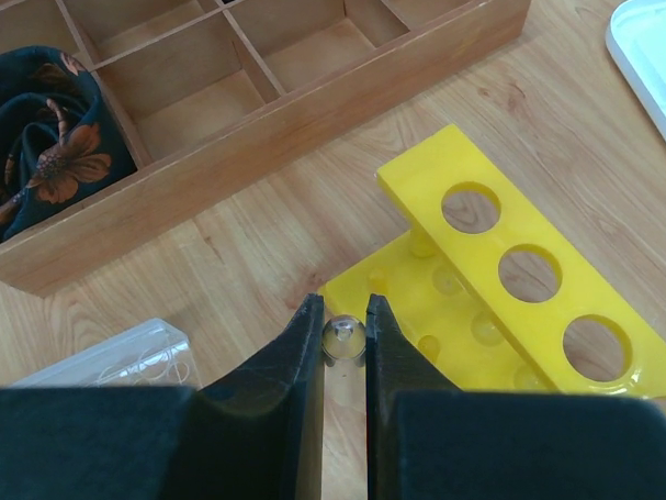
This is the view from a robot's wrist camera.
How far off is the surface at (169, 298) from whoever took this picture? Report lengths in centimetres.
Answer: 26.9
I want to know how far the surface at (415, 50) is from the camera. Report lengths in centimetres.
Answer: 27.2
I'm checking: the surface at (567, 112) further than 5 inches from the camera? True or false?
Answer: True.
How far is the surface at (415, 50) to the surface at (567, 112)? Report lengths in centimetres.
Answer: 10.7
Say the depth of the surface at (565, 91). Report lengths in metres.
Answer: 0.296
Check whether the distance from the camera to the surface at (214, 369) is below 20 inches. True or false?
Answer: True.
